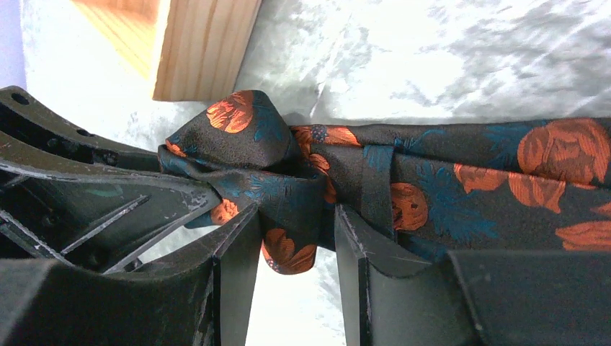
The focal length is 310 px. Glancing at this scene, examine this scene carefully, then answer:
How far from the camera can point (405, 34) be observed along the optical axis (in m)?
0.12

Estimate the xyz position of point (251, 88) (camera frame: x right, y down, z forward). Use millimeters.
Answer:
(-34, -48, 179)

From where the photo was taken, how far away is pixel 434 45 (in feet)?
0.38

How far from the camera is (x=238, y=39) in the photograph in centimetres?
16.7

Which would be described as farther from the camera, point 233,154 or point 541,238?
point 233,154

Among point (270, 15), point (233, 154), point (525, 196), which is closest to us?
point (525, 196)

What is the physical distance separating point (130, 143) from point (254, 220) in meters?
0.22

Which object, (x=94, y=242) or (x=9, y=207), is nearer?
(x=9, y=207)

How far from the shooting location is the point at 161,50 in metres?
0.14

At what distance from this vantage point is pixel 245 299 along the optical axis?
0.356ft

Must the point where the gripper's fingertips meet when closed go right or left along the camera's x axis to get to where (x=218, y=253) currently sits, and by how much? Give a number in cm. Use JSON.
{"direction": "left", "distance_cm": 1.9}

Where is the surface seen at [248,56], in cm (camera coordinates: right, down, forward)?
(-3.6, -6.5, 17.6)

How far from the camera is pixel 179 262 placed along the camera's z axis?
0.251 ft

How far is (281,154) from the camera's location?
13.5 centimetres

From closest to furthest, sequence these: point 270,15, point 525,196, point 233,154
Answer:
point 525,196 → point 233,154 → point 270,15

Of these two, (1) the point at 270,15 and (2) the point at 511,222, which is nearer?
(2) the point at 511,222

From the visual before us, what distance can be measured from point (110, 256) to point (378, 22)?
6.95 inches

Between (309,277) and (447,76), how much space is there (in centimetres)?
12.5

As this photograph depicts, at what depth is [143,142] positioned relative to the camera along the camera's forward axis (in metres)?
0.27

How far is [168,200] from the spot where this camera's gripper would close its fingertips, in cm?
7.1

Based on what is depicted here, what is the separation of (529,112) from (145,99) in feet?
0.86

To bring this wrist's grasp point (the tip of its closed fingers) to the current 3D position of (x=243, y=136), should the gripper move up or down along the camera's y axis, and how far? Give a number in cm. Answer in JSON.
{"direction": "up", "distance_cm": 3.4}

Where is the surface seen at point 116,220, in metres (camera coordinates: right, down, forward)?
(-0.102, 0.026, 0.162)

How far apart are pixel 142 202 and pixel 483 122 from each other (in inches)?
6.32

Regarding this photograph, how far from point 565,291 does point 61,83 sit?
49.1 cm

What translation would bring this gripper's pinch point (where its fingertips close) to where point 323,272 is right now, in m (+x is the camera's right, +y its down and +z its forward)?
(0.013, 0.037, 0.021)

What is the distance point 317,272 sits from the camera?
0.568 ft
